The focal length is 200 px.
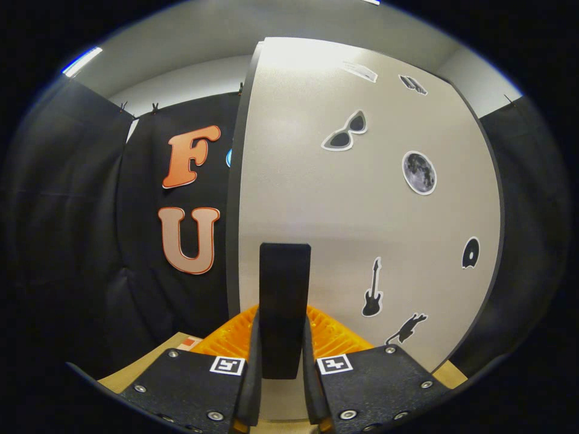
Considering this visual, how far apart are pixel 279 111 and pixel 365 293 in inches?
8.62

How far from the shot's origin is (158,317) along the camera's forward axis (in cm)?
63.6

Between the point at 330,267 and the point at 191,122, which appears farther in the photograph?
the point at 191,122

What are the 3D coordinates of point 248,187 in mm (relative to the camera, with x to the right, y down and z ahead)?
(-36, -29, 168)

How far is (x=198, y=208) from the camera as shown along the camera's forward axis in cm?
67.8

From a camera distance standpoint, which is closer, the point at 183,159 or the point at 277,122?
the point at 277,122

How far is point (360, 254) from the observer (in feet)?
0.540

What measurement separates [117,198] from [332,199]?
3.286 ft

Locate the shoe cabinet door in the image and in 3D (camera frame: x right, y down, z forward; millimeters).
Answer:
[373,217], at (75, 0, 166)

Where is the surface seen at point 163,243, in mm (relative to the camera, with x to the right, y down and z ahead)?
(-509, 117, 675)

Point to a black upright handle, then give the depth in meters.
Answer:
[284,289], 0.124 meters

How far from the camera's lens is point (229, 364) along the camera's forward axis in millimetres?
58

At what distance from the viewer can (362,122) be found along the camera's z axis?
0.562 feet

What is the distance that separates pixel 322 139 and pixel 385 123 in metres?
0.078

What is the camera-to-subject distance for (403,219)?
166mm

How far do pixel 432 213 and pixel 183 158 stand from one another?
0.857 m

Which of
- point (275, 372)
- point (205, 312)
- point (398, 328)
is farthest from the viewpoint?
point (205, 312)

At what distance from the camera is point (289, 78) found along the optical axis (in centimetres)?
17.5

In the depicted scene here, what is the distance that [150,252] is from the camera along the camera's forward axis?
2.210 feet
